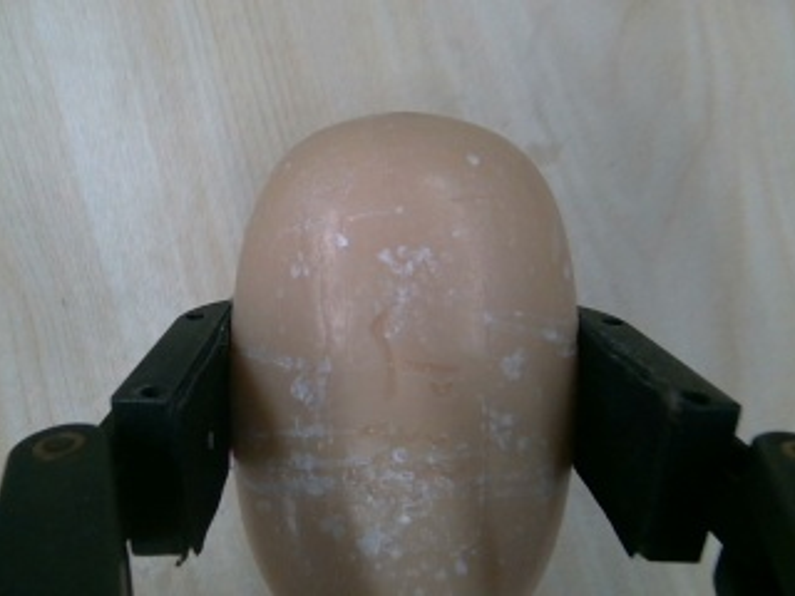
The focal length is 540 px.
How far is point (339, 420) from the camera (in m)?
0.07
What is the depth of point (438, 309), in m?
0.07
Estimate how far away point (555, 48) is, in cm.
12.9
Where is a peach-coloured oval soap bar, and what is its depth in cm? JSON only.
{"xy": [406, 309], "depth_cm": 6.8}
